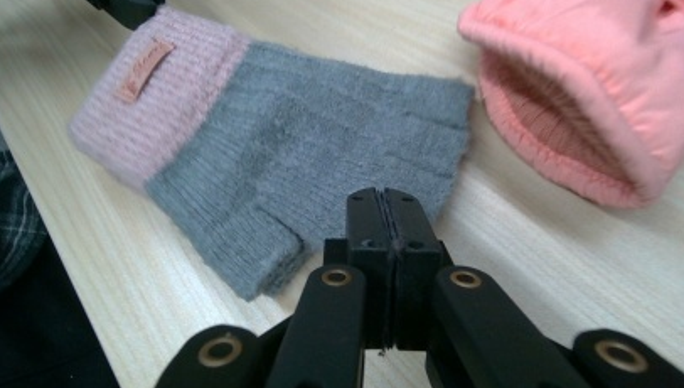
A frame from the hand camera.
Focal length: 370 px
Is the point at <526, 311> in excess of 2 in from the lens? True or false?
True.
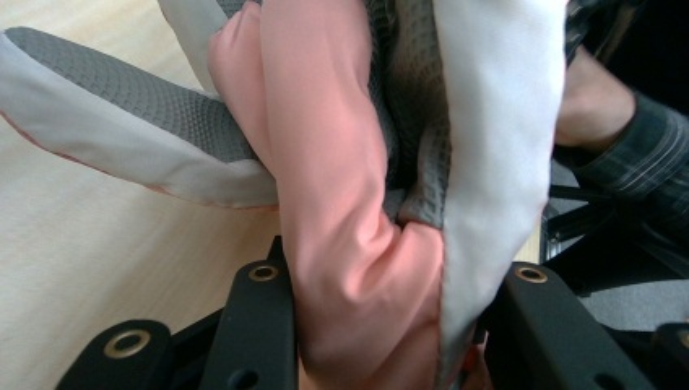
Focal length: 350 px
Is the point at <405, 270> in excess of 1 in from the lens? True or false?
True.
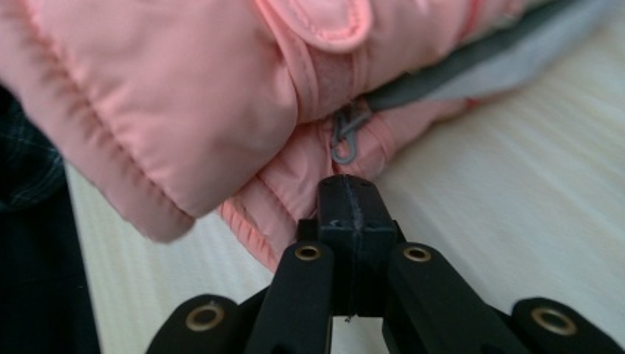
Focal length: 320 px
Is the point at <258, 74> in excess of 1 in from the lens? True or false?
True.
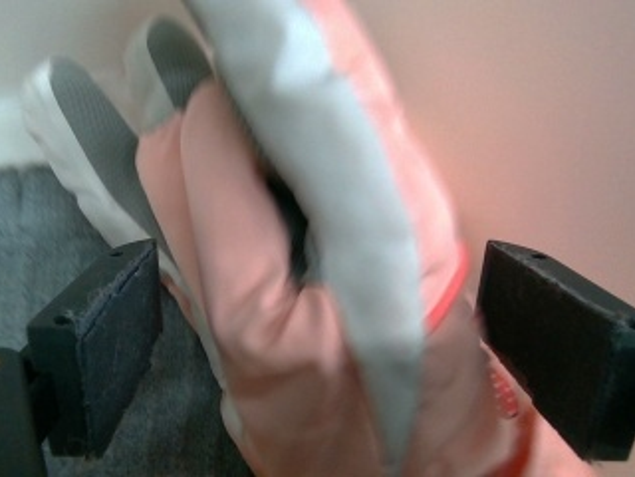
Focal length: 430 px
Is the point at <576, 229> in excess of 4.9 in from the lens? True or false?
True.
